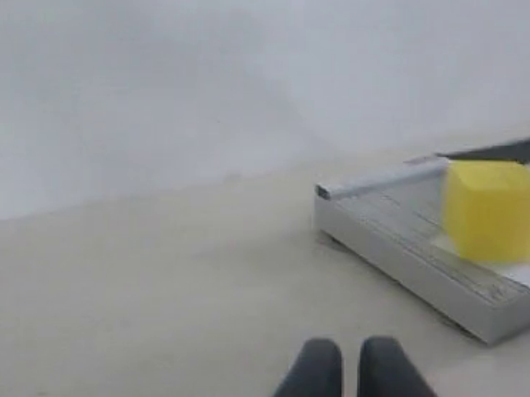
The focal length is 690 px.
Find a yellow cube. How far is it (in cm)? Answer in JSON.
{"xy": [492, 199], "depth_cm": 51.6}
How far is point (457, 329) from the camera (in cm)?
52.0
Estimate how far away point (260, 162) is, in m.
0.763
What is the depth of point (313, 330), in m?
0.508
